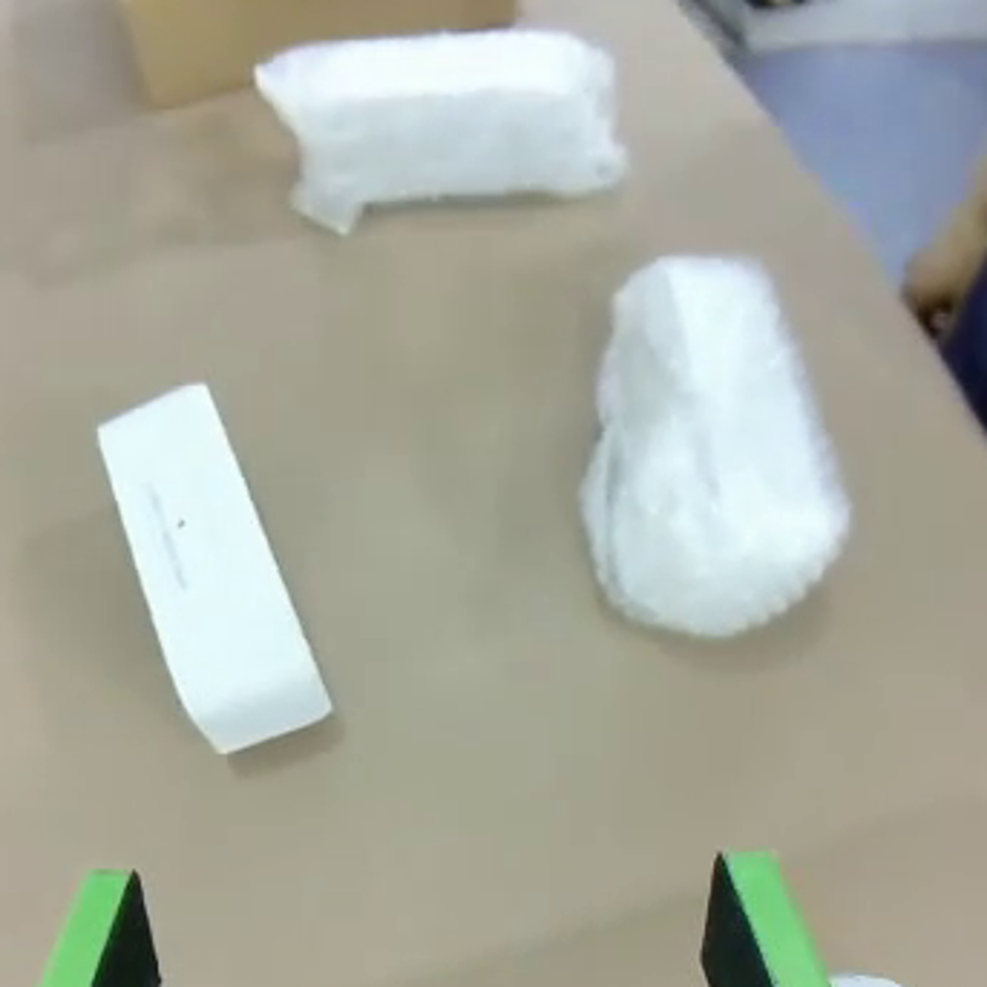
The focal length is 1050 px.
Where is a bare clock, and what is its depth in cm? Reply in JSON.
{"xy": [208, 562], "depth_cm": 36.5}
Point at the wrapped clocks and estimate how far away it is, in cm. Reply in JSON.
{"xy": [441, 119], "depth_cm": 48.2}
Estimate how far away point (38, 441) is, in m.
0.48
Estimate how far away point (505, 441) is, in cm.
46.8
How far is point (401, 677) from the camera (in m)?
0.42
